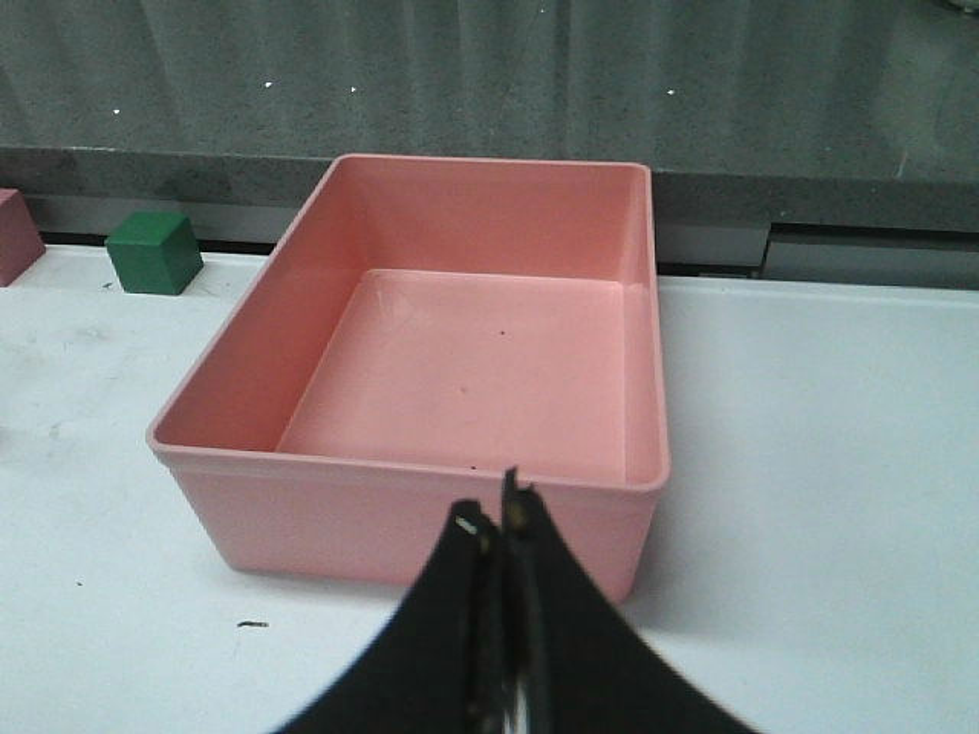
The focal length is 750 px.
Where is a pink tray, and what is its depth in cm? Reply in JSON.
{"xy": [447, 328], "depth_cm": 57.2}
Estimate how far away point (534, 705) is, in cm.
6.6
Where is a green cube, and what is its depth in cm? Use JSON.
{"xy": [155, 251], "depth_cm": 59.4}
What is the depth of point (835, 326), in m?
0.56
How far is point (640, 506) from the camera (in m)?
0.33
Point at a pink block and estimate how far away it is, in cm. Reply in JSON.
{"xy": [28, 248], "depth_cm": 65.8}
